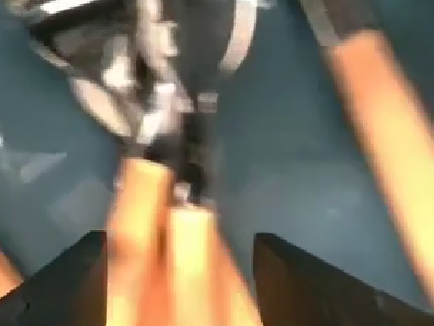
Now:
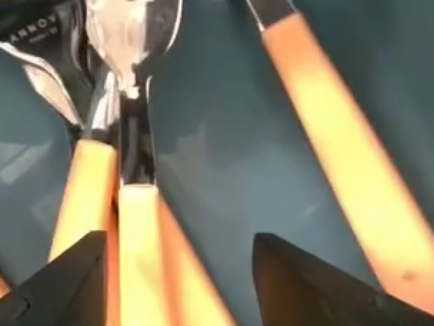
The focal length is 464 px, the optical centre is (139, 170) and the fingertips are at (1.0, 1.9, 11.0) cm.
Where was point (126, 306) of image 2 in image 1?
out of view
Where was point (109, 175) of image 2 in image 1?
[159, 196]
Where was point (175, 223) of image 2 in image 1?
[228, 252]
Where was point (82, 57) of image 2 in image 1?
[136, 70]
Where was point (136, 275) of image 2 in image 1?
[183, 305]
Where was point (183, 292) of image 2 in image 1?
out of view
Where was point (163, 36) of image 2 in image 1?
[226, 50]
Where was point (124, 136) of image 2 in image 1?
[179, 156]
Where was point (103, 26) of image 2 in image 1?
[161, 38]
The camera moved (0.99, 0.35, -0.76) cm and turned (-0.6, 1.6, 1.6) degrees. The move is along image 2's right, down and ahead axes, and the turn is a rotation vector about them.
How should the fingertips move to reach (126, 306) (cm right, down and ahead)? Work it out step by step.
In image 1: out of view, so can't triangulate
Estimated depth ≈ 11.2 cm
Right of the camera = (x − centre x) × depth / focal length = (126 − 139) × 11.2 / 464 = -0.3 cm
Down from the camera = (y − centre y) × depth / focal length = (306 − 170) × 11.2 / 464 = 3.3 cm
From the fingertips = (right, down, depth) − fingertips = (-0.3, 3.3, 11.2) − (1.0, 1.9, 11.0) = (-1.3, 1.4, 0.2) cm
Is that point where the fingertips would close? maybe
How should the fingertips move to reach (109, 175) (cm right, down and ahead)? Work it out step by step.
In image 1: (159, 196)
Lens distortion: small
With the camera's turn undone = (159, 196) rotated by (0.6, -1.6, -1.6) degrees = (147, 191)
Disparity in x = 147 − 109 = 38 px
Pixels from centre = 147 − 139 = 8 px
Depth = (focal length × move right − pixels from centre × move ahead) / disparity = (464 × 0.99 − 8 × (-0.76)) / 38 = (459.36 − (-6.08)) / 38 = 465.44 / 38 = 12.2 cm
Right of the camera = (x − centre x) × depth / focal length = (109 − 139) × 12.2 / 464 = -0.8 cm
Down from the camera = (y − centre y) × depth / focal length = (175 − 170) × 12.2 / 464 = 0.1 cm
From the fingertips = (right, down, depth) − fingertips = (-0.8, 0.1, 12.2) − (1.0, 1.9, 11.0) = (-1.8, -1.8, 1.2) cm
Is that point where the fingertips would close? no
